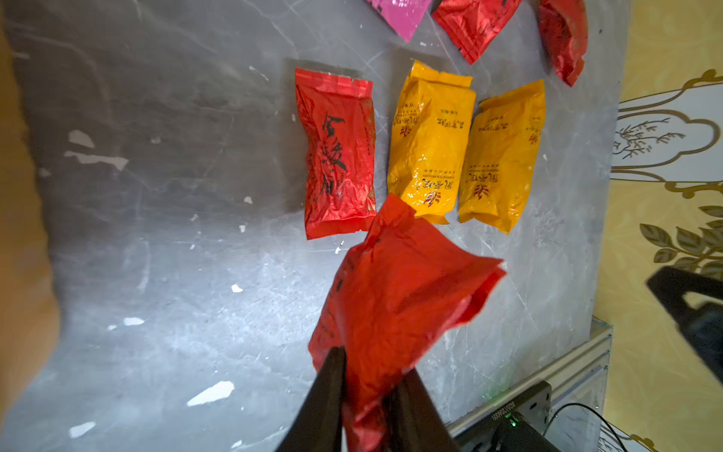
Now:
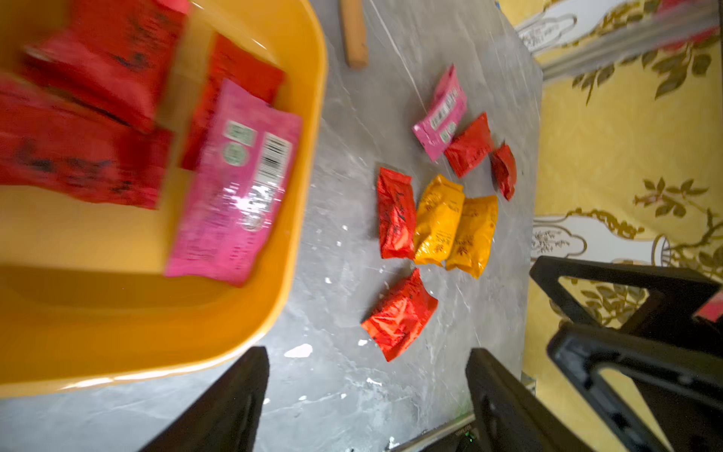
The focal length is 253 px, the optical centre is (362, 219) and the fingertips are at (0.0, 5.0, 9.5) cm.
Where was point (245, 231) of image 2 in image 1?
out of view
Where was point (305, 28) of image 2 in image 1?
out of view
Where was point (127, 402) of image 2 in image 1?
out of view
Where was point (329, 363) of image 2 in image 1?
[270, 393]
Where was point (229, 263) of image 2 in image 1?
out of view
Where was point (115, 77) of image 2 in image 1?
out of view
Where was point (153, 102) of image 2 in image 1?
out of view
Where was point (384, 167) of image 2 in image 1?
[305, 69]
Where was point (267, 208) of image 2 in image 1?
out of view
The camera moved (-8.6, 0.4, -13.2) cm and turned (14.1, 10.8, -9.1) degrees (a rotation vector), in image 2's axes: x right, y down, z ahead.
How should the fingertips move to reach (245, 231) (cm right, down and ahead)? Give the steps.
Same point in image 1: out of view, so can't triangulate
Depth ~ 17.9 cm
Right of the camera = (x - centre x) * depth / focal length = (245 - 362) * 17.9 / 253 = -8.3 cm
Down from the camera = (y - centre y) * depth / focal length = (231 - 219) * 17.9 / 253 = 0.8 cm
From the fingertips = (right, down, depth) - fingertips = (-8.3, 0.8, 17.9) - (0.0, 5.0, 9.5) = (-8.3, -4.2, 8.4) cm
Between the fingers? no
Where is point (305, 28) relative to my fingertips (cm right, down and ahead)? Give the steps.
Same point in image 1: out of view, so can't triangulate
Depth ~ 19.1 cm
Right of the camera ~ -4.4 cm
Down from the camera ~ -13.5 cm
From the fingertips = (right, down, depth) - fingertips = (-4.4, -13.5, 19.1) - (0.0, 5.0, 9.5) = (-4.4, -18.5, 9.6) cm
Between the fingers? no
